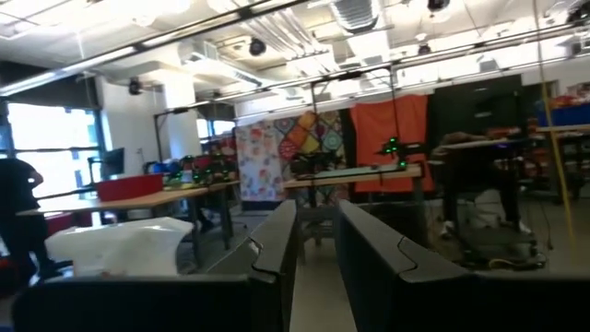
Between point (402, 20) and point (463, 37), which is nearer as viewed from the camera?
point (402, 20)

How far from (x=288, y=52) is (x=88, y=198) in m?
3.470

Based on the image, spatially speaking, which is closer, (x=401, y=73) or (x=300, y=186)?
(x=300, y=186)

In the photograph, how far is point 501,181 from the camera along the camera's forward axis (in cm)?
293.1

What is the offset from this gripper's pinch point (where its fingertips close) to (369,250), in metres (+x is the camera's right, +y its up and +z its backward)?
(0.008, -0.003, 0.035)

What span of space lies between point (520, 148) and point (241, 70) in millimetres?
4234

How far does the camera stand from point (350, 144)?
4.762m

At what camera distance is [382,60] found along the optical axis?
15.742 ft

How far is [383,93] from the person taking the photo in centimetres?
465.5

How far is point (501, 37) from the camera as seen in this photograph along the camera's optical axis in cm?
422.9

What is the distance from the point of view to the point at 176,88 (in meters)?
5.458

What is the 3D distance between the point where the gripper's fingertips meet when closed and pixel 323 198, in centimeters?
347.3

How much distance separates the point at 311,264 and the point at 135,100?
4.306 meters

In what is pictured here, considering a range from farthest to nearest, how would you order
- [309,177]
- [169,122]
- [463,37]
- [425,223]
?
[169,122] → [463,37] → [309,177] → [425,223]

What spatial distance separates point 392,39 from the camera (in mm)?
4683

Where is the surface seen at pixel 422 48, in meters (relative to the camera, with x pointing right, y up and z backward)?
(2.075, 1.870, -4.809)

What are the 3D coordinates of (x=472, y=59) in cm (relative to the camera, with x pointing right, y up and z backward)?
(269.6, 158.6, -449.5)

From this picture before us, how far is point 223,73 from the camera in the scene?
17.789ft

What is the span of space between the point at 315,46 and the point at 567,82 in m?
3.286

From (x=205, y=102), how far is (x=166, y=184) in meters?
2.314

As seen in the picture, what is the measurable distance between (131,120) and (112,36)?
1.583m

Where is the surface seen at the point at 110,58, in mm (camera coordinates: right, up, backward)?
(-2362, 1366, -3837)

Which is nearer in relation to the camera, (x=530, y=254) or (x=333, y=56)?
(x=530, y=254)

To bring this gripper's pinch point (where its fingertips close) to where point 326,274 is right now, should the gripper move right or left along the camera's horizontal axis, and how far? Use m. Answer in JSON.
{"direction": "right", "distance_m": 0.286}

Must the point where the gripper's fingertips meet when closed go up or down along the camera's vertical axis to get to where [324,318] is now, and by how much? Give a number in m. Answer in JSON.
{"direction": "down", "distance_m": 1.007}

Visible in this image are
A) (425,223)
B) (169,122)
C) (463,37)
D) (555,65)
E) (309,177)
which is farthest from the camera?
(169,122)

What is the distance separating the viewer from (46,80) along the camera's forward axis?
4.119 meters
